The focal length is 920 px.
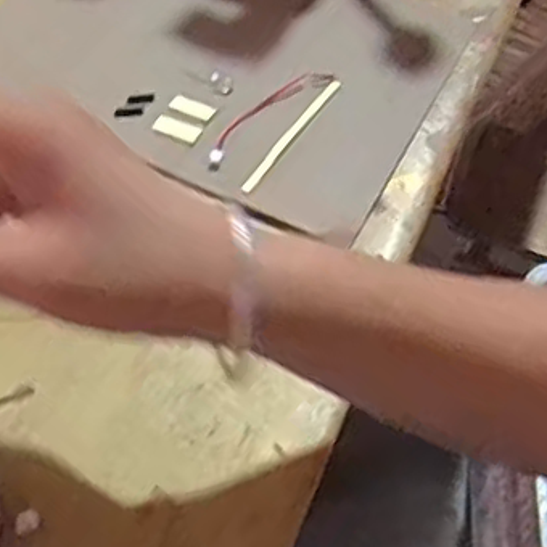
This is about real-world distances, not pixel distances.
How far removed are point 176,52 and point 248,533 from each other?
298mm

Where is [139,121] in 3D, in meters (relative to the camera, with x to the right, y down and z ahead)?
(-0.078, -0.089, 0.527)

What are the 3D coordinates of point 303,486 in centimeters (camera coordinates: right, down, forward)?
(1.3, 9.0, 42.1)

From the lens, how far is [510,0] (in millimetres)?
598

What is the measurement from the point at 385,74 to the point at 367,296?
0.249m

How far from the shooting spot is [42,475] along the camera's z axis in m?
0.410

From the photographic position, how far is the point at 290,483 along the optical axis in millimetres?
419

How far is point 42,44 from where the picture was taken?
0.566m

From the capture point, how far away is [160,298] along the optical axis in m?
0.307

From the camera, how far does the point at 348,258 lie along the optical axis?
1.143 ft

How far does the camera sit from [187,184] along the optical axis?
1.640ft

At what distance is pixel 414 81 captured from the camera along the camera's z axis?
54.6cm

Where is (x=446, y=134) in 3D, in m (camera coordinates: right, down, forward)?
(0.102, -0.083, 0.538)

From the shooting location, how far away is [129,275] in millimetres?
302
